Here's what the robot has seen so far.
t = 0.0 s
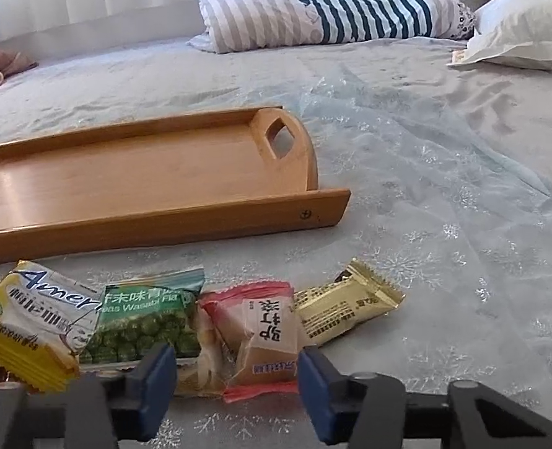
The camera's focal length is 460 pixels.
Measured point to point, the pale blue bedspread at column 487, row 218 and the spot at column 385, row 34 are 46.3 in apart.
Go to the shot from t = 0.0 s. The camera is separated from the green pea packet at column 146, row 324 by 7.3 in.
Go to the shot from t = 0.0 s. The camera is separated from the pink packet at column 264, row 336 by 7.3 in.
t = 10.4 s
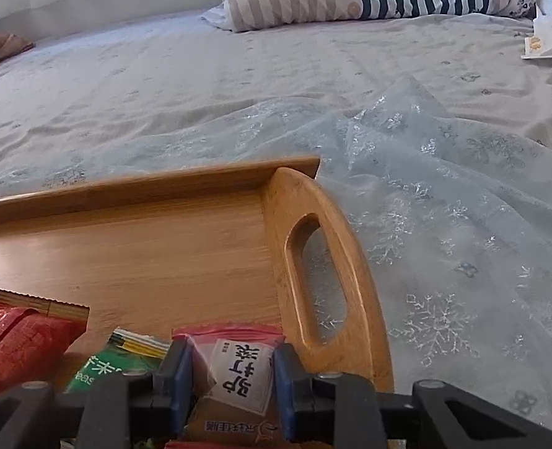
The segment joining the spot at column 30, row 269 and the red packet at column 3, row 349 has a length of 4.3 in.
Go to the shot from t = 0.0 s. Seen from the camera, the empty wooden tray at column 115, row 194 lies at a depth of 14.5 in.
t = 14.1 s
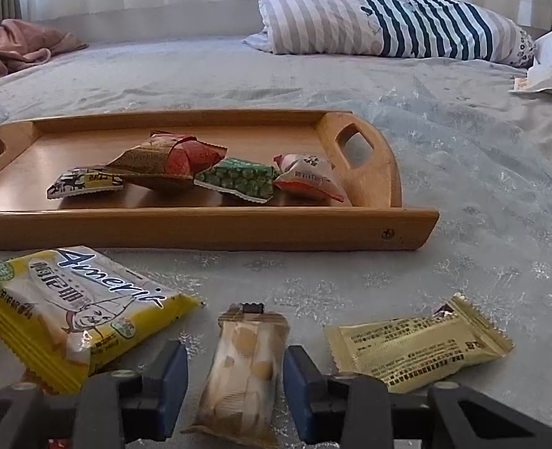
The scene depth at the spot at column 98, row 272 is 7.7 in.
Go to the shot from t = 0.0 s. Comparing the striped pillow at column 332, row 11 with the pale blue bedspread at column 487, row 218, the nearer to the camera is the pale blue bedspread.
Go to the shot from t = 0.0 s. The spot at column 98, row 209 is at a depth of 13.7 in.
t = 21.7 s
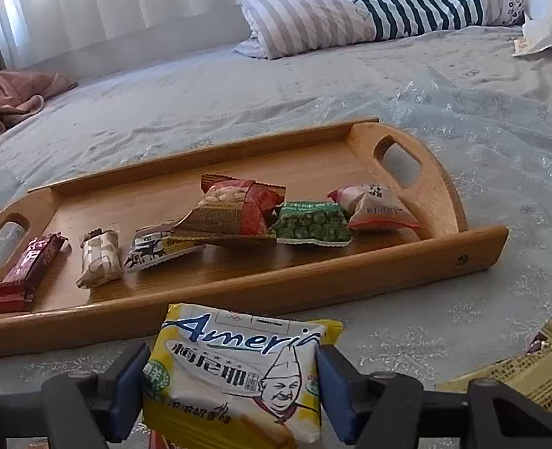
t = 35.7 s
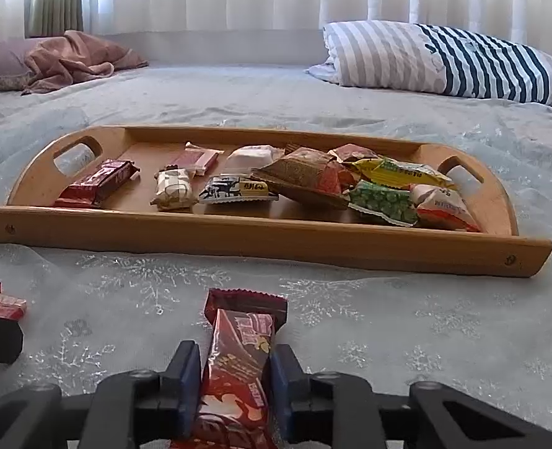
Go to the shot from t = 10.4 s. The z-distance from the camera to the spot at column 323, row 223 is 8.8 in.
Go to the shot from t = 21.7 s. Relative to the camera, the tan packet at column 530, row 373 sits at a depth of 6.5 in.
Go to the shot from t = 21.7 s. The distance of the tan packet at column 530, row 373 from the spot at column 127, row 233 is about 11.8 in.
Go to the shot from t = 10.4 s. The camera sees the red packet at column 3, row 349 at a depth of 6.1 in.
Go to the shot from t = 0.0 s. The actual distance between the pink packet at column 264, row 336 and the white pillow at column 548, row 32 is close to 40.5 in.
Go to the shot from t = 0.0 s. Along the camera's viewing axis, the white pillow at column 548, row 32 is 33.3 in out.
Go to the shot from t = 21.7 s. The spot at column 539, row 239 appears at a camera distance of 10.5 in.
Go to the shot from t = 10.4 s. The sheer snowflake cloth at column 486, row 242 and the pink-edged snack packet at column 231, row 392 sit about 7.2 in from each other.
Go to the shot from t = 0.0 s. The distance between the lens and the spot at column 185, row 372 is 7.2 in.
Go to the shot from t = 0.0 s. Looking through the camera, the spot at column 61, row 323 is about 7.7 in away.
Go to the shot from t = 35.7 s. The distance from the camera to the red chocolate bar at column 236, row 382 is 4.9 in.
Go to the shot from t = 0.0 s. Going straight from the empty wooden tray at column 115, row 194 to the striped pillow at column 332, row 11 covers 45.3 in.
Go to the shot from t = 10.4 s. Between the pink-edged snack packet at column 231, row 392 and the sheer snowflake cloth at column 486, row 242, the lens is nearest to the pink-edged snack packet.
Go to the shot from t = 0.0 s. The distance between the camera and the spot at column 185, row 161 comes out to 16.7 in.
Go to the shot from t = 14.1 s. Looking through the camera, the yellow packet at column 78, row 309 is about 6.5 in away.
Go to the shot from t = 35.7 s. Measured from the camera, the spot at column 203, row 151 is 16.8 in away.
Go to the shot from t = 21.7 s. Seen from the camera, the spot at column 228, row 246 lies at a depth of 11.6 in.
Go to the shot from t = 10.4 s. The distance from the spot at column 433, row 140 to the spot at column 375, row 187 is 2.5 in.
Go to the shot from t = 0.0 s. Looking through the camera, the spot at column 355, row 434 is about 2.8 in away.
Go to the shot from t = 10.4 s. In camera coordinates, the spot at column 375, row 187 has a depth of 12.2 in.
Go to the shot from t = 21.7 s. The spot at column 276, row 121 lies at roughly 22.8 in from the camera.
